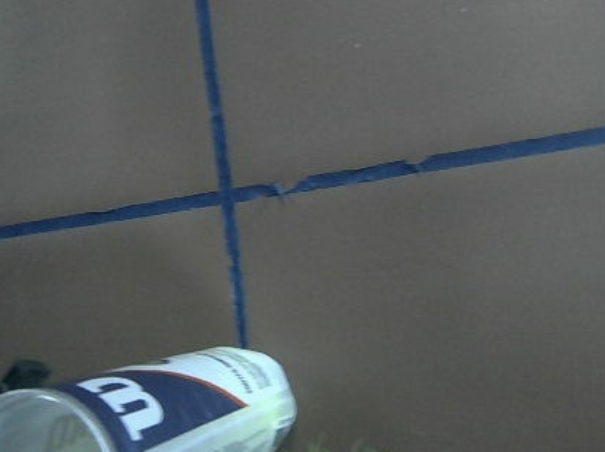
how far away is pixel (242, 122) from the camera in this shot
No need to be exact. About 47 cm.
What's the camera's distance to pixel (519, 63)? No need to be exact. About 42 cm.
In three-dimensional space, how far apart are pixel (391, 180) and pixel (287, 250)? No need to be exact. About 8 cm.
Measure the straight-line distance from pixel (242, 122) to pixel (519, 63). No need to be exact. About 18 cm.
What distance separates pixel (554, 113) from the camera? No need to be exact. About 41 cm.
What's the depth of pixel (364, 340) in this frame? No need to be exact. About 43 cm.
Pixel (554, 113) from pixel (274, 297), distance? No need to be exact. About 21 cm.
the depth at pixel (274, 297)? No need to be exact. About 45 cm.
